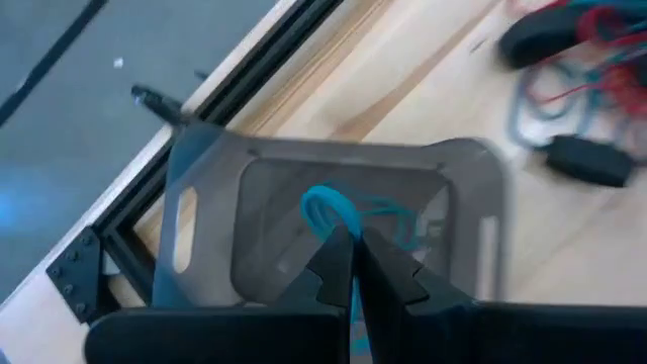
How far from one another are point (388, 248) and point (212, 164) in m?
0.232

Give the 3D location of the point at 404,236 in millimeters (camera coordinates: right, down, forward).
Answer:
(60, 39, 249)

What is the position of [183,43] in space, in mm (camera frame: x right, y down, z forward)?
(-575, -570, 1316)

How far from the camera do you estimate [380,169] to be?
0.256 metres

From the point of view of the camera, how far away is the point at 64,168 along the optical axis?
4.644ft

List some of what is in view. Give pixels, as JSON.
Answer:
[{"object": "teal rubber band", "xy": [325, 209]}]

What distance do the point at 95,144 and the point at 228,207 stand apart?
4.727 feet

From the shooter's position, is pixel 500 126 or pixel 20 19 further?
pixel 20 19

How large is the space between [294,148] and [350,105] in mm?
57

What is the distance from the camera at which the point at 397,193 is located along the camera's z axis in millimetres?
252

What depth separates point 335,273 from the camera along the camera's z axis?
7.0cm

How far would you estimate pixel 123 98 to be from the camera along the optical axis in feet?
4.487

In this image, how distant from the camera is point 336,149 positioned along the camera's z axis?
264mm

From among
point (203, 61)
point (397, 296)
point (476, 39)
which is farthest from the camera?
point (203, 61)

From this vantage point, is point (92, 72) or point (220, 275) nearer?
point (220, 275)

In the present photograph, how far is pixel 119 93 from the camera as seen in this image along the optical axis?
54.03 inches

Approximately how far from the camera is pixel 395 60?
259mm

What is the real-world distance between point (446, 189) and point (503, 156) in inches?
1.88
